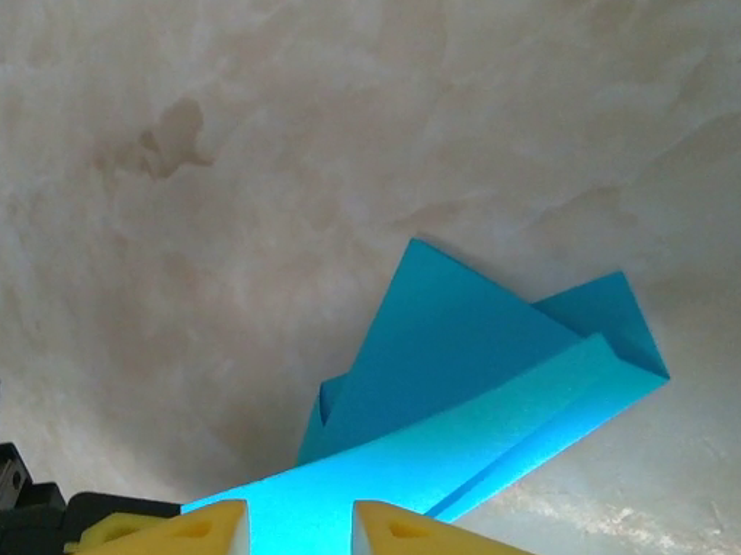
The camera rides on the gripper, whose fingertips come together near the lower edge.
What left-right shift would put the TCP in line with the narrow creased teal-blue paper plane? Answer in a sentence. The side offset from the fingertips to the narrow creased teal-blue paper plane works out to 0.05 m to the right.
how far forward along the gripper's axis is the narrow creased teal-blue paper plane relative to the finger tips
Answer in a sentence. Along the gripper's pointing direction, the narrow creased teal-blue paper plane lies ahead of the fingertips by 0.06 m.
